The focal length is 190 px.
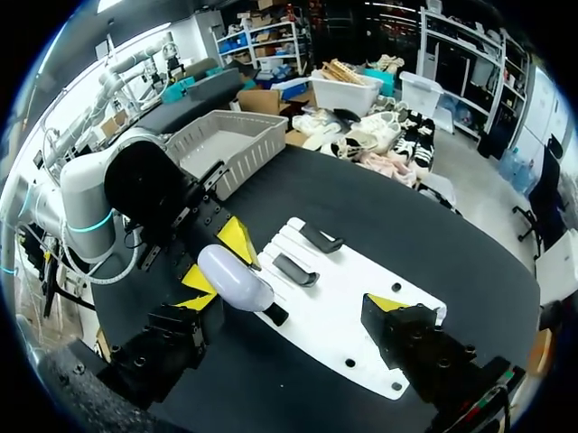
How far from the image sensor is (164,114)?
1.08 meters

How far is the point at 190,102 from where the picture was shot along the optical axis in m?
1.04

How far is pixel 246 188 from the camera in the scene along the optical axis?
0.39m

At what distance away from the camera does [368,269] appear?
0.839 ft

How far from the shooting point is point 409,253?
10.40 inches

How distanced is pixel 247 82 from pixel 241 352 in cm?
336.3

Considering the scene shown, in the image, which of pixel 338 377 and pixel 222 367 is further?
pixel 222 367

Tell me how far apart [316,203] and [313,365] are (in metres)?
0.27

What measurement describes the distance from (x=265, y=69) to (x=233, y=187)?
3.52 meters

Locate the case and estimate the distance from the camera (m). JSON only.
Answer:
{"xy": [233, 278], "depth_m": 0.099}

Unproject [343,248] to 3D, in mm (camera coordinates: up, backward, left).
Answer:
(-33, -279, -76)

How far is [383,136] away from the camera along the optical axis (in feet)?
2.40

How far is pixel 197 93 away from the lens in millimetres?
913

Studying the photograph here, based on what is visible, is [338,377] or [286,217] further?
[286,217]

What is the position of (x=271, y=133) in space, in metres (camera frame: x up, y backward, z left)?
(0.205, -0.381, 0.048)

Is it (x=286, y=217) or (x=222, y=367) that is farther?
(x=286, y=217)

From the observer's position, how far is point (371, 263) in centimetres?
25.9

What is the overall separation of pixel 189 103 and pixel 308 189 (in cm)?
131.7
